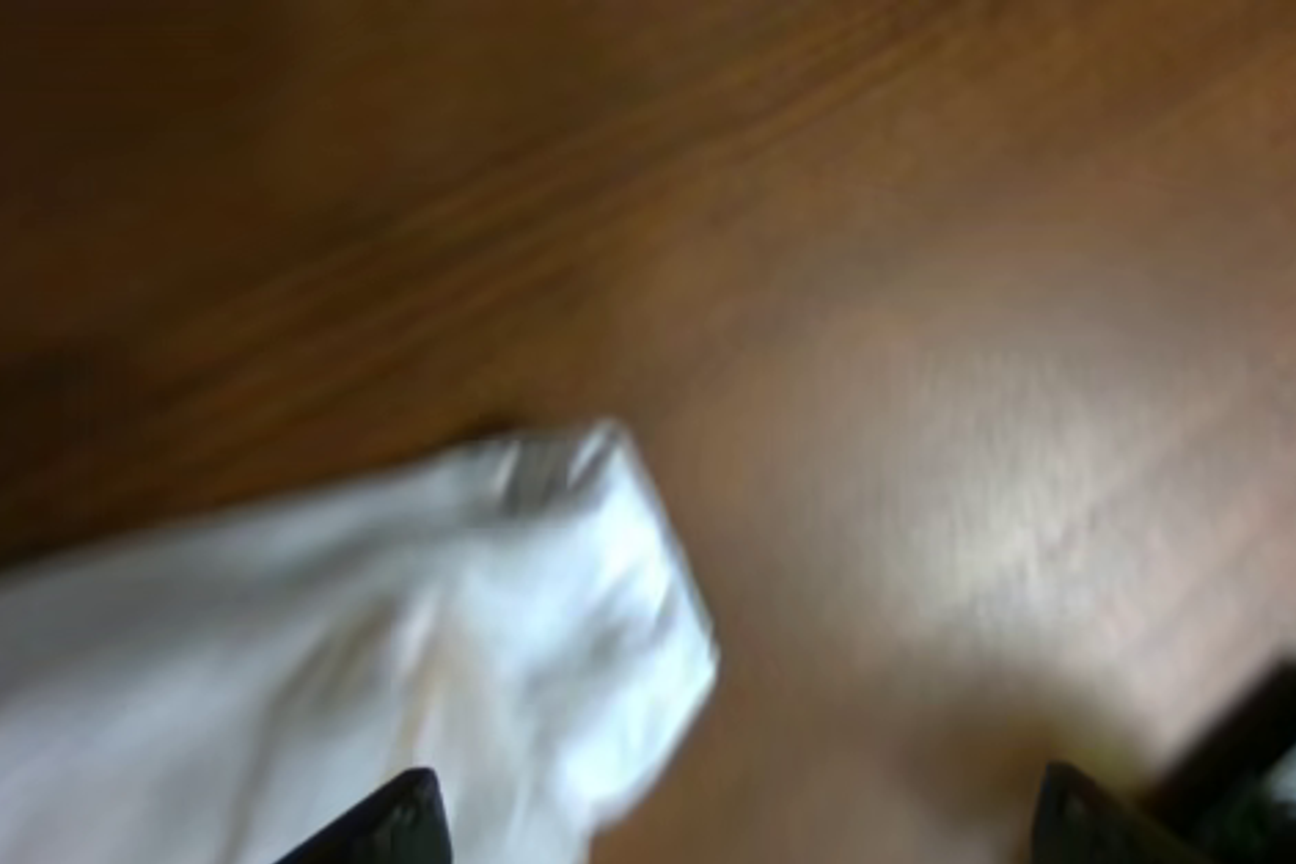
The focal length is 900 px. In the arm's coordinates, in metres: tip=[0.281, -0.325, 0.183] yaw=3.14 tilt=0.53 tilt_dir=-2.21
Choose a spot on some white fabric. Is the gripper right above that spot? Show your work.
White fabric: at (147, 703)
Spot straight below the gripper: (547, 595)
Offset right in the image ~ -0.104 m
Offset up in the image ~ -0.029 m
Image right, in the arm's axes = (cos(yaw), sin(yaw)) = (cos(3.14), sin(3.14)) = (-1.000, 0.002)
Image up, in the arm's axes = (-sin(yaw), cos(yaw)) = (-0.002, -1.000)
Move = offset right * image right + offset up * image up = -0.104 * (-1.000, 0.002) + (-0.029) * (-0.002, -1.000) = (0.104, 0.029) m
New position = tip + move = (0.281, -0.325) + (0.104, 0.029) = (0.385, -0.296) m
Distance to move = sqrt(0.104**2 + 0.029**2) = 0.108 m
Lined up (within 0.02 m)? 0.108 >= 0.02, so no
